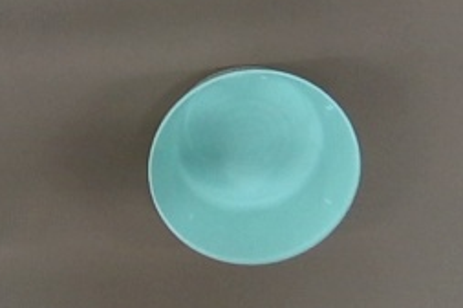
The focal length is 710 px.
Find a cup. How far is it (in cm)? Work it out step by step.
Position in the image: (255, 164)
Endpoints: (149, 165), (359, 165)
Apparent span = 359 - 149 = 210 px
True span ≈ 12.8 cm
Depth = focal length * true span / apparent span = 710 * 12.8 / 210 = 43.3 cm
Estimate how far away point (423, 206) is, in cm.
47.1
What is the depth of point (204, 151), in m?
0.454
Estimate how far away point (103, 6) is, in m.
0.423
